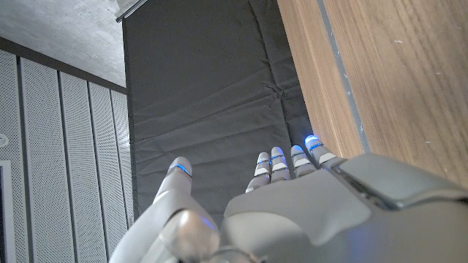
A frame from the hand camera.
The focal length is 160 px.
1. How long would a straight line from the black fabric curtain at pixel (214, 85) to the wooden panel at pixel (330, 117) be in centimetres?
approx. 52.3 centimeters
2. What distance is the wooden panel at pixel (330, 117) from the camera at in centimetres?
approx. 31.9 centimeters
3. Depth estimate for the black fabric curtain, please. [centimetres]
approx. 72.2 centimeters
